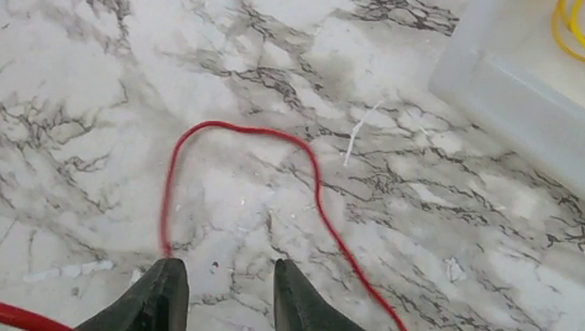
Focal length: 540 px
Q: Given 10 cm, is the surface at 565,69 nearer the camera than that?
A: no
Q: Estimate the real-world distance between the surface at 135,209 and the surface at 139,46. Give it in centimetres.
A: approx 10.6 cm
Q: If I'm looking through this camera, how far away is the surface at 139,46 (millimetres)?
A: 333 mm, roughly.
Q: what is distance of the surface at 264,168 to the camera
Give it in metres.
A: Around 0.284 m.
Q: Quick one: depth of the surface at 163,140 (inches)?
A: Roughly 12.0 in from the viewpoint.
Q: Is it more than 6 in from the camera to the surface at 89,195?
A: yes
